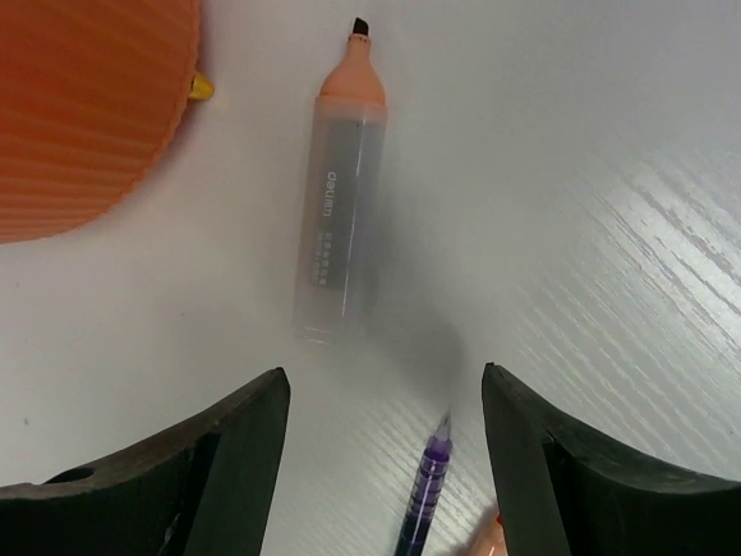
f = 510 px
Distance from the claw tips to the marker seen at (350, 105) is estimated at 85 millimeters.
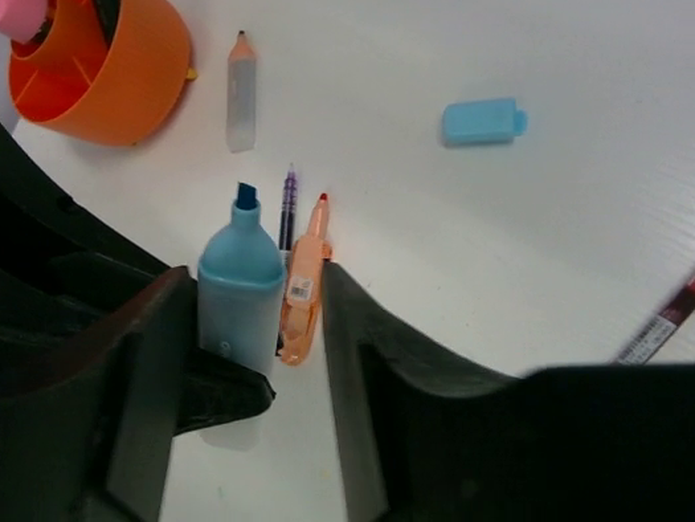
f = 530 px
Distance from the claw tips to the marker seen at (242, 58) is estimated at 308 millimeters.
